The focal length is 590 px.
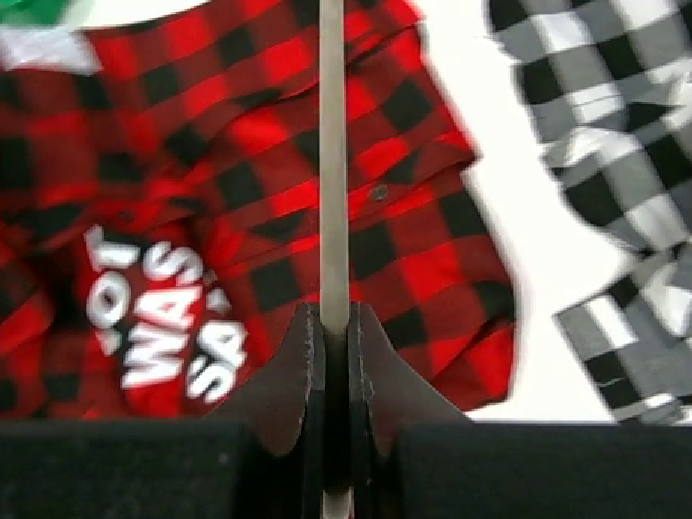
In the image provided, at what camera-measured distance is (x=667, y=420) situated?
0.411m

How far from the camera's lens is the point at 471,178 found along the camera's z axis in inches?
19.00

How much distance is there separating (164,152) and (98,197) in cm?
10.0

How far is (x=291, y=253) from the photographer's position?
47.2 centimetres

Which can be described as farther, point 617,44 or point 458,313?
point 617,44

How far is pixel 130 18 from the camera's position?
546mm

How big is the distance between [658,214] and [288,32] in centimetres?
33.9

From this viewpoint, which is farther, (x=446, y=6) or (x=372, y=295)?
(x=446, y=6)

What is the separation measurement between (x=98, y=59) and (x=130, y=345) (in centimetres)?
26.6

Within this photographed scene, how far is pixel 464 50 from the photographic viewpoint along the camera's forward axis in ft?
1.696

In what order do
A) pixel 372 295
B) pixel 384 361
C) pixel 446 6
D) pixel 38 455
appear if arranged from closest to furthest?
pixel 38 455 → pixel 384 361 → pixel 372 295 → pixel 446 6

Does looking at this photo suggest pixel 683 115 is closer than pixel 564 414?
No

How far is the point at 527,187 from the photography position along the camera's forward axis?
1.569ft

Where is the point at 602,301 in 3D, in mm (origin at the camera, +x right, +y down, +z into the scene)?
(191, 31, 438)

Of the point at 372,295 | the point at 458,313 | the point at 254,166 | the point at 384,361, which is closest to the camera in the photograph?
the point at 384,361

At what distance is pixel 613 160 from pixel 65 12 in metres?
0.513

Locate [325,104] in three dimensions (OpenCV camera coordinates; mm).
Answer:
(-5, -40, 151)

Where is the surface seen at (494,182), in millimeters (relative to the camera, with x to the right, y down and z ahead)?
(121, -63, 481)

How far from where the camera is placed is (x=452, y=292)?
1.392 ft

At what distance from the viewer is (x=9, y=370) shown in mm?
427

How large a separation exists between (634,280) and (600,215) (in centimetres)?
6.0

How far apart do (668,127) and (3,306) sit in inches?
20.54

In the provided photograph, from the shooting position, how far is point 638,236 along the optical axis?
1.486 ft
